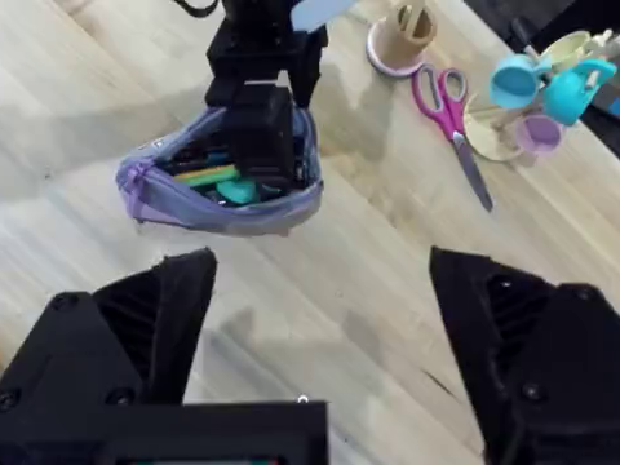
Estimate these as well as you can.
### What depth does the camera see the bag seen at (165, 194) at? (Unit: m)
0.470

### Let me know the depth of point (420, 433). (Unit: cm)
55.5

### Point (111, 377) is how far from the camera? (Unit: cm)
11.5

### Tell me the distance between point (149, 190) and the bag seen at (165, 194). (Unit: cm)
1.7

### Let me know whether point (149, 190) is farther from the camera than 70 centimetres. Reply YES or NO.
NO.

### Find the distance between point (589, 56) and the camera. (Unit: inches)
18.8

